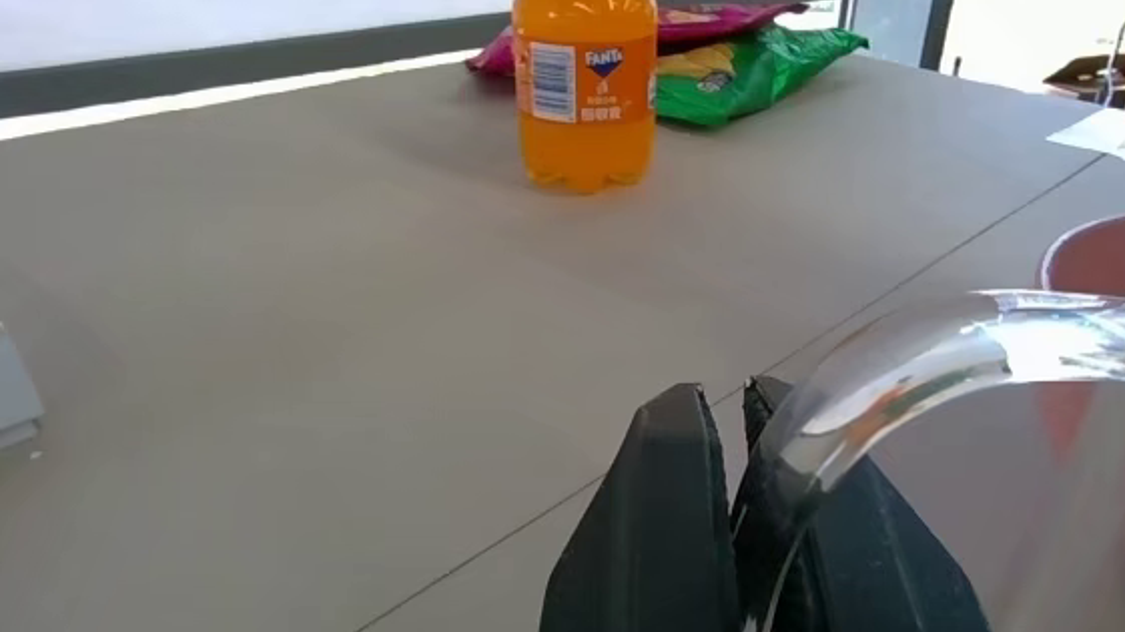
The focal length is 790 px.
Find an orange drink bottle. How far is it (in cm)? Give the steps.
Location: (586, 23)
Opposite edges: (514, 30), (656, 30)
Apparent size = 656 - 514 = 142 px
Real size ≈ 6.0 cm
Depth = focal length · real size / apparent size = 790 · 6.0 / 142 = 33.4 cm
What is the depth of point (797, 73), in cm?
50.5
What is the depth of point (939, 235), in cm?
33.8
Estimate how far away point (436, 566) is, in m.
0.17
